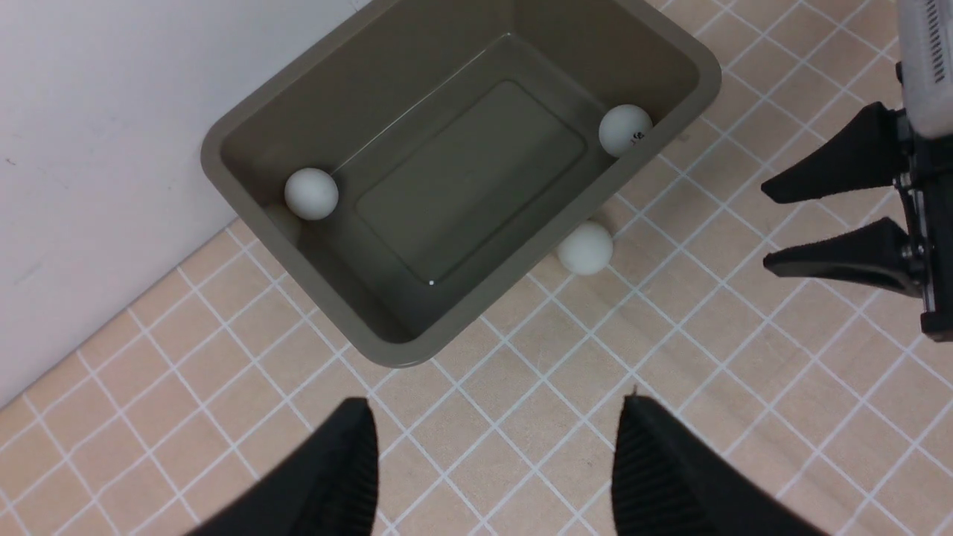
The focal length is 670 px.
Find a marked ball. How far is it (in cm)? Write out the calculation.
Pixel: (625, 130)
Edges: (603, 147), (641, 108)
Size in the image = √((641 − 603)² + (147 − 108)²) = 54 px
Physical size ≈ 3.8 cm
Distance = focal length × physical size / size in the image = 670 × 3.8 / 54 = 47.1 cm
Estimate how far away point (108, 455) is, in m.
0.464
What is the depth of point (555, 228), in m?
0.424
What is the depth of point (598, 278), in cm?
50.2
